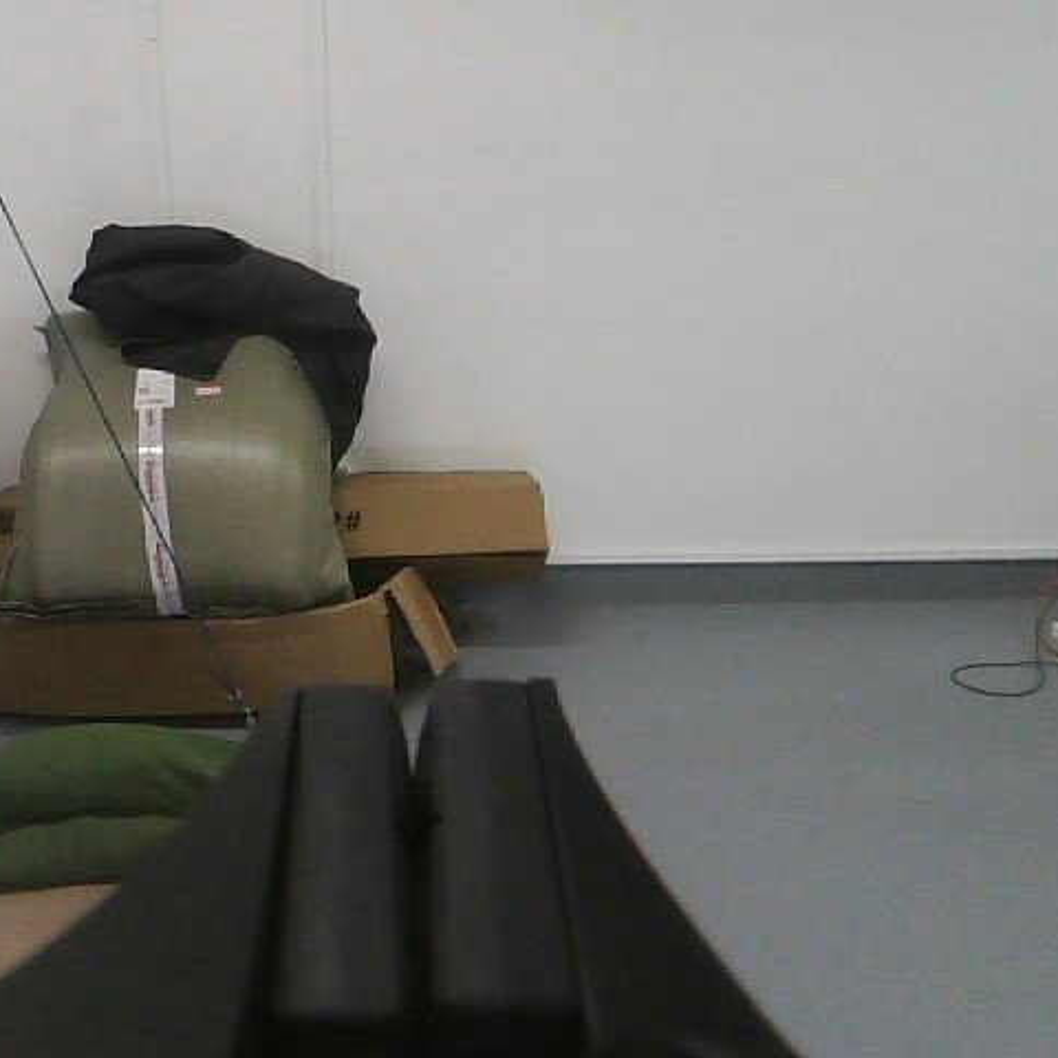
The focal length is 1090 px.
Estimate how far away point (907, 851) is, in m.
1.673
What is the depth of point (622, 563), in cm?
260.4
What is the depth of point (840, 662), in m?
2.320
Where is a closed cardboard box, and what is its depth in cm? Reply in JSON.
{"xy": [439, 516], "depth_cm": 228.5}
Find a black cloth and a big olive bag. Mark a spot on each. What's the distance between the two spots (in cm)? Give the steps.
Black cloth: at (232, 298), depth ≈ 214.8 cm
Big olive bag: at (188, 472), depth ≈ 198.0 cm
Offset across the image ≈ 34.8 cm
Depth offset = 214.8 - 198.0 = 16.8 cm
Total distance = √(offset across the image² + depth offset²) = √(34.8² + 16.8²) = 38.6 cm
